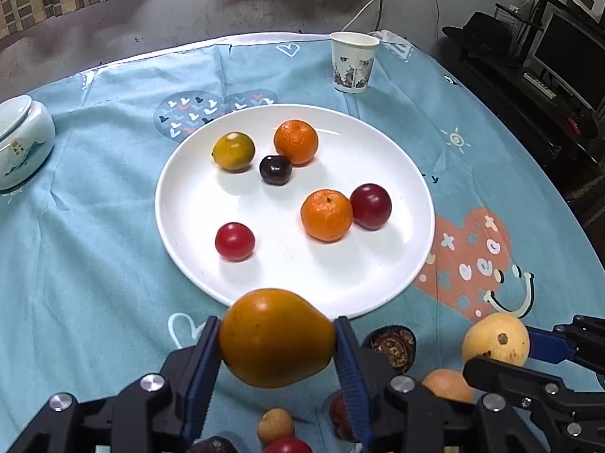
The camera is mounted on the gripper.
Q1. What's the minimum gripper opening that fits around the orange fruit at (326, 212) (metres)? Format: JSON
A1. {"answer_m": 0.044}

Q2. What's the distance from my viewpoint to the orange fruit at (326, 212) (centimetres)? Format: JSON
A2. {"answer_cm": 25.5}

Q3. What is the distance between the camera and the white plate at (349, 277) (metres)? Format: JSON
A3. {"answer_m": 0.259}

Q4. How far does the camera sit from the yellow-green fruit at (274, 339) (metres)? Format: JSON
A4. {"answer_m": 0.099}

